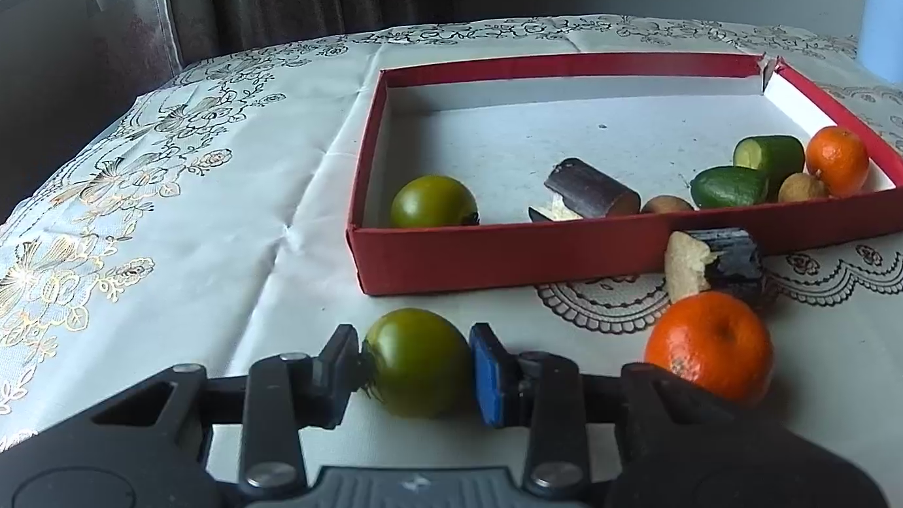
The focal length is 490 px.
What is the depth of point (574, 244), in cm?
17.6
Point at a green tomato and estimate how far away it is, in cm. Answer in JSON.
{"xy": [420, 363], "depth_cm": 13.3}
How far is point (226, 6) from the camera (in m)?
0.654
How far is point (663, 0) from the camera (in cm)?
98.8
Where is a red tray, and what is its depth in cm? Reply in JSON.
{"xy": [560, 255], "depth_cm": 17.9}
